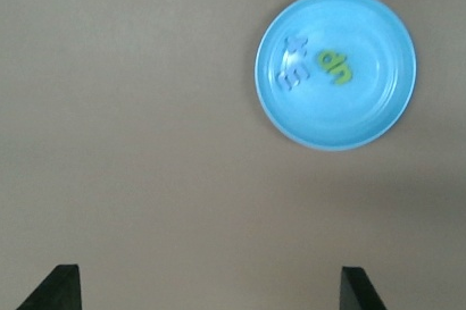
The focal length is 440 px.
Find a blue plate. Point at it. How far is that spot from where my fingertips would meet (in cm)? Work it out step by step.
Where the fingertips would meet: at (210, 291), depth: about 16.4 cm
Blue plate: at (336, 55), depth: about 56.8 cm
Forward = object depth - fingertip depth = 56.8 - 16.4 = 40.4 cm
Right of the fingertips: about 13.8 cm
Down from the fingertips: about -15.3 cm
Distance = sqrt(forward^2 + right^2 + down^2) = sqrt(40.4^2 + 13.8^2 + (-15.3)^2) = 45.4 cm
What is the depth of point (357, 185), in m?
0.597
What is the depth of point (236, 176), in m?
0.616
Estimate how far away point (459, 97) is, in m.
0.566
